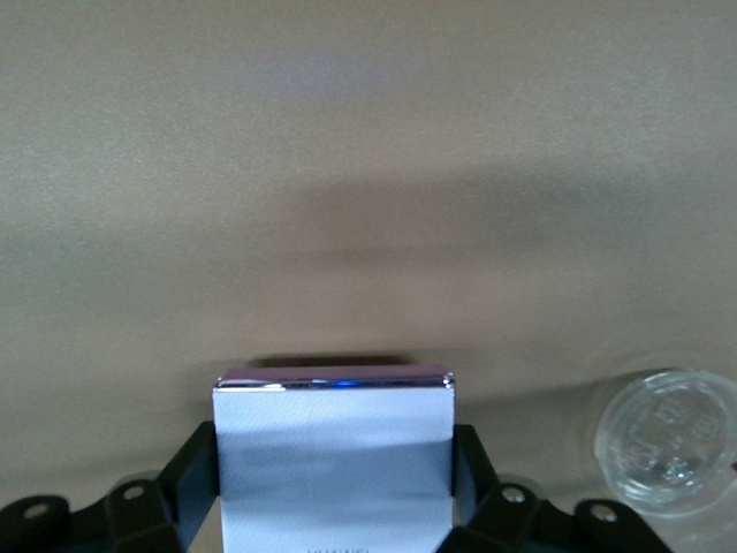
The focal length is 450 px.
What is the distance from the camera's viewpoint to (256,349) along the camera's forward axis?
0.163 m

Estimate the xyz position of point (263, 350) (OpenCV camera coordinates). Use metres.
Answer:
(-0.040, 0.027, 0.164)

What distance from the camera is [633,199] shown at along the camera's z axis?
160 mm

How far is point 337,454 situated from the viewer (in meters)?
0.137

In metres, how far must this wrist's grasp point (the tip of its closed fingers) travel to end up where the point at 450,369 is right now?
0.048

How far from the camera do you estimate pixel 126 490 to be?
0.356ft

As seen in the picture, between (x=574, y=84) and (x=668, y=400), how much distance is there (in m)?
0.128

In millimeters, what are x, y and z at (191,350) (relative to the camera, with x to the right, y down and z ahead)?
(-66, 26, 162)

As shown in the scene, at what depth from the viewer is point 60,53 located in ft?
0.462

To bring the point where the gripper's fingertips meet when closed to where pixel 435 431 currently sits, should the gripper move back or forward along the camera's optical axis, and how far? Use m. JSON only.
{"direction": "back", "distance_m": 0.027}

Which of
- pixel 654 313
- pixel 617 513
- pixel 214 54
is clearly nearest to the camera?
pixel 617 513

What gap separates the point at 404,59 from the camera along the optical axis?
14.7 centimetres

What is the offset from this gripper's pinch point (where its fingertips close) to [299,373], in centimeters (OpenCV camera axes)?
(-1.2, -2.9, -2.1)

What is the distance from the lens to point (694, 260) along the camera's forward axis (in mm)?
165

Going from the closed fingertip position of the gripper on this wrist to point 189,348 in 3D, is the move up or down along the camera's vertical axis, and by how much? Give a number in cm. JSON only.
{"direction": "up", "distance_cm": 3.4}

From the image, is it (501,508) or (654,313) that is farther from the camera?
(654,313)

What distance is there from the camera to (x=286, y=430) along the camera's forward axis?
136 millimetres

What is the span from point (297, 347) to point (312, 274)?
28 mm

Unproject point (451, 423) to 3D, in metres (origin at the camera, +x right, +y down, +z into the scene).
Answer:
(0.025, 0.045, 0.137)

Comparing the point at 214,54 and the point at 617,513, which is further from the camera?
the point at 214,54

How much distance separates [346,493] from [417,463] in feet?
0.080

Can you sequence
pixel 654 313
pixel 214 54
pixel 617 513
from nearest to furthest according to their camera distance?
pixel 617 513
pixel 214 54
pixel 654 313

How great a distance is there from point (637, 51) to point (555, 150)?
0.137 ft

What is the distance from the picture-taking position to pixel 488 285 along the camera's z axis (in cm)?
16.3

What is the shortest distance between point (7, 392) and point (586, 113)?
0.230 m

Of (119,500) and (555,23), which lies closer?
(119,500)

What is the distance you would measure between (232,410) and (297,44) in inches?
4.65
